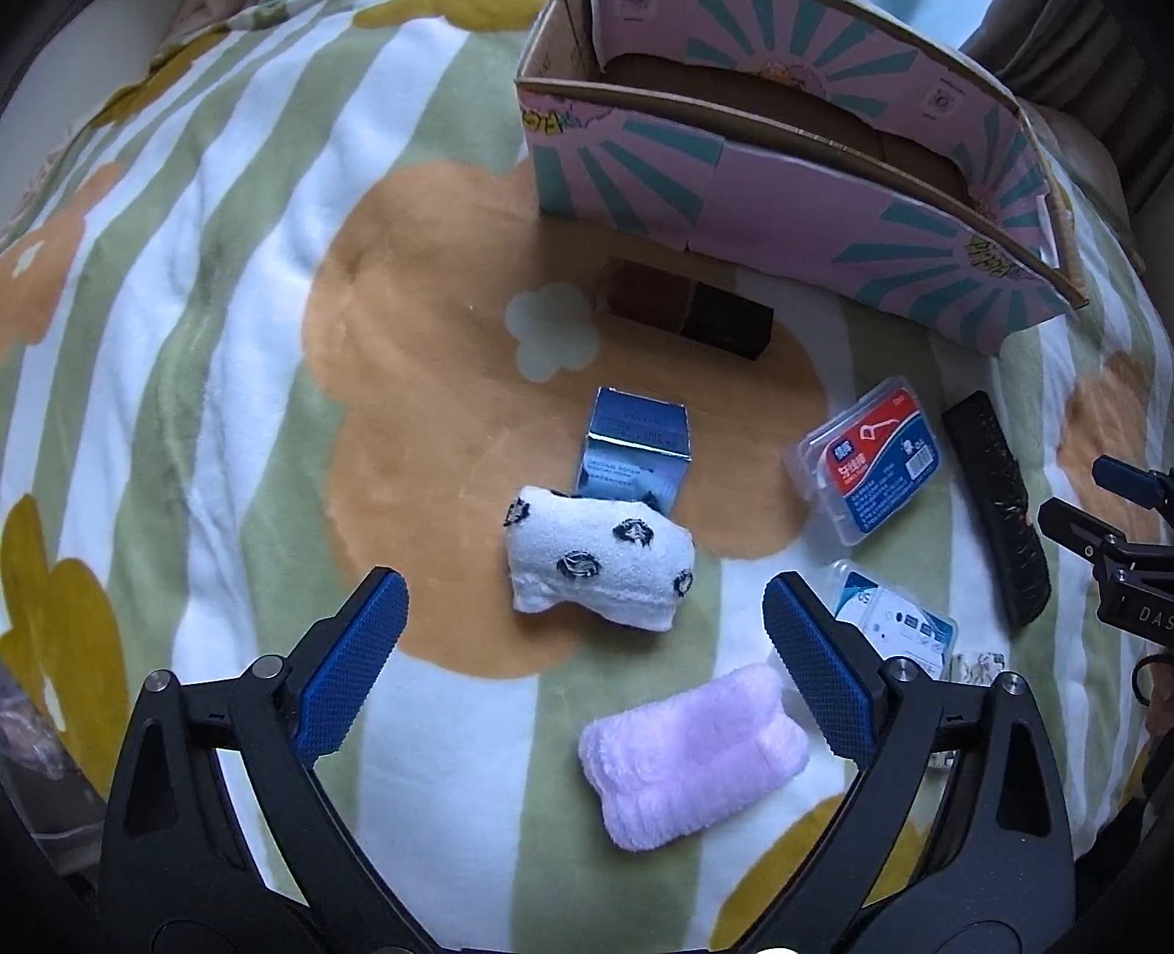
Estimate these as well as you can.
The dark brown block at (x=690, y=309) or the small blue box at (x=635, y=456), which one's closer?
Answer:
the small blue box
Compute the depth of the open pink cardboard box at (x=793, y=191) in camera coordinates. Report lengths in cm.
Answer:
16.2 cm
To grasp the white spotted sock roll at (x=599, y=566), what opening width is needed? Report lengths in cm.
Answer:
3.9 cm
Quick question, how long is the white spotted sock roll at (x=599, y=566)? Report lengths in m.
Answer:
0.066 m
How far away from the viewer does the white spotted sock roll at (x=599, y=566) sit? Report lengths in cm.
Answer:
15.0 cm
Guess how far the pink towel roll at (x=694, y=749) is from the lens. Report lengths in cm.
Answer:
13.4 cm
